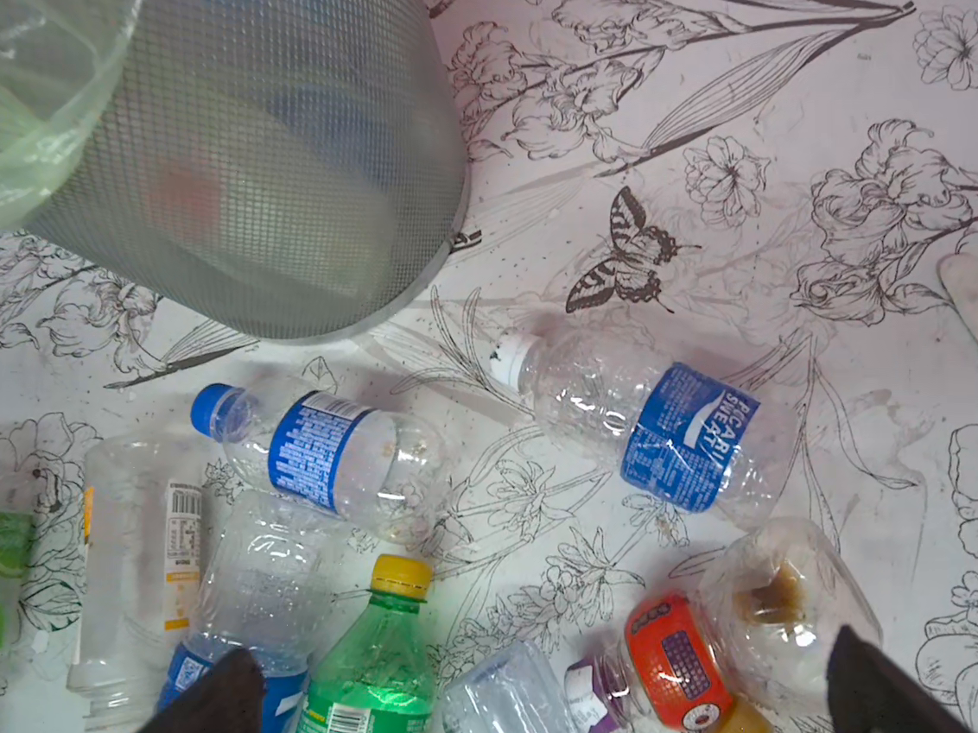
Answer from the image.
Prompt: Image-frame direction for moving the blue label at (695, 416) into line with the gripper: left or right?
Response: left

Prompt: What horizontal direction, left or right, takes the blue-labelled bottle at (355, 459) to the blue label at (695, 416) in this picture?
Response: right

